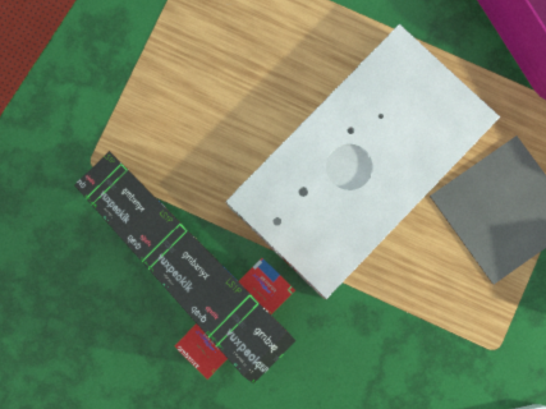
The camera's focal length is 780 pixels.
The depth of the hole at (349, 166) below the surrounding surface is 0.7cm.
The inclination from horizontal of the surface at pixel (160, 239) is 31 degrees.
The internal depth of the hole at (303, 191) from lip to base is 0.9cm.
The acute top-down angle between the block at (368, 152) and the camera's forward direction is 41 degrees.
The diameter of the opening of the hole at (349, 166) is 4.0cm.
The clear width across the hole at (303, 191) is 0.8cm.
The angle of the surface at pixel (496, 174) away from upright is 90 degrees.
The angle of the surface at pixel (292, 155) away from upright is 90 degrees.
